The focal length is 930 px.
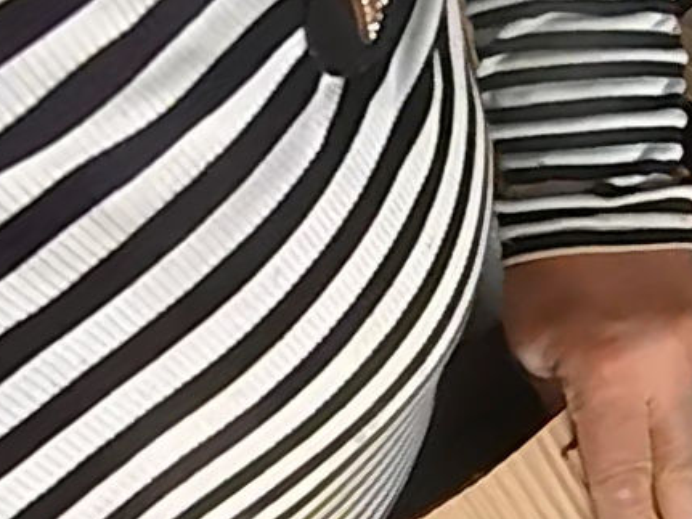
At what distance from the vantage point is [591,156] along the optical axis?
32.9 cm

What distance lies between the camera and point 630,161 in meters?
0.328

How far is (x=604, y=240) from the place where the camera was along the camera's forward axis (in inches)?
12.62

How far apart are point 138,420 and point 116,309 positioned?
0.024 m

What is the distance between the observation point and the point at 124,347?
0.176m

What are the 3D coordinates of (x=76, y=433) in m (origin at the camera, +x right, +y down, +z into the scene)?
(-0.047, 0.032, 0.179)

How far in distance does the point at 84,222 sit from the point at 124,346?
2.4 centimetres

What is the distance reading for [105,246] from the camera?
0.170m

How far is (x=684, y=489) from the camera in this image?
0.327 metres

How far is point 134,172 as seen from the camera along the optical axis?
169 mm

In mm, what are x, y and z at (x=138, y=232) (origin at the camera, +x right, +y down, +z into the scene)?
(-35, -4, 173)

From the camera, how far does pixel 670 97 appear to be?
1.096 feet

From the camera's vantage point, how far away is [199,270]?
178 mm

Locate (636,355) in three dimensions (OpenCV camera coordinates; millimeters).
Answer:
(97, 32, 300)
